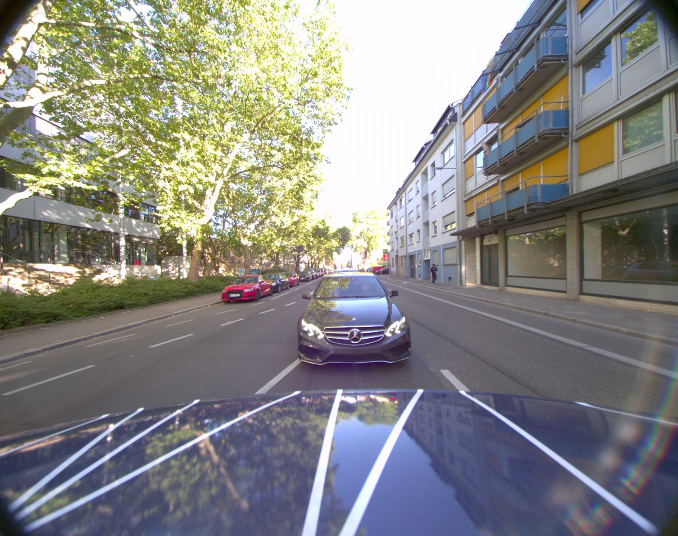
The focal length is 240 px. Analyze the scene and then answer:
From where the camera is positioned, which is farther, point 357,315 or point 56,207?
point 56,207

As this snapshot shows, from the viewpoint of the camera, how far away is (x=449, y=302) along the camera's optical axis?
11.5m

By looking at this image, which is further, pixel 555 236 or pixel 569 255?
pixel 555 236

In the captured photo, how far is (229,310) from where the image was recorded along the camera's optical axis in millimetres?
10687

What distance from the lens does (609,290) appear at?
7.90m

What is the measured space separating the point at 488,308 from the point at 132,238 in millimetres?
31435

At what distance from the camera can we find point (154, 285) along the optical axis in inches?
485

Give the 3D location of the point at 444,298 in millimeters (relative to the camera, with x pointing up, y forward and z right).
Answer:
(-1504, 12945, 5636)

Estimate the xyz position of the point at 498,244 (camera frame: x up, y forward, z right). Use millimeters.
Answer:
(1458, 13536, 8979)

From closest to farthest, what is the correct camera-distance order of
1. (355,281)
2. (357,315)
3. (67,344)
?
(357,315), (355,281), (67,344)

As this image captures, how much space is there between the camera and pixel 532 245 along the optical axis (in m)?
12.8

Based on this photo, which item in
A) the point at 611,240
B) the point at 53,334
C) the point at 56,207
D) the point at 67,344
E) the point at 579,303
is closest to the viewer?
the point at 67,344

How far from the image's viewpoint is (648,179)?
6.03m

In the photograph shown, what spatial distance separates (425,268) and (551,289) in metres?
16.0

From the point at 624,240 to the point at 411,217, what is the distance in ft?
65.3

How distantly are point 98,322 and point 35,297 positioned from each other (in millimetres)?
2148

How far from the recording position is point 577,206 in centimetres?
837

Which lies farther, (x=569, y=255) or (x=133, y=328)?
(x=569, y=255)

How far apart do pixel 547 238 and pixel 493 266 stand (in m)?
2.86

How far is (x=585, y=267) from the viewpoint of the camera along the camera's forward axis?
28.6 ft

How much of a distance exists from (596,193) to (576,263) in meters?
2.83

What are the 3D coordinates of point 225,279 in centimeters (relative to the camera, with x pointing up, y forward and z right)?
(-71, 1905, -920)

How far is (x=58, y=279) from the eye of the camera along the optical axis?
43.3 feet
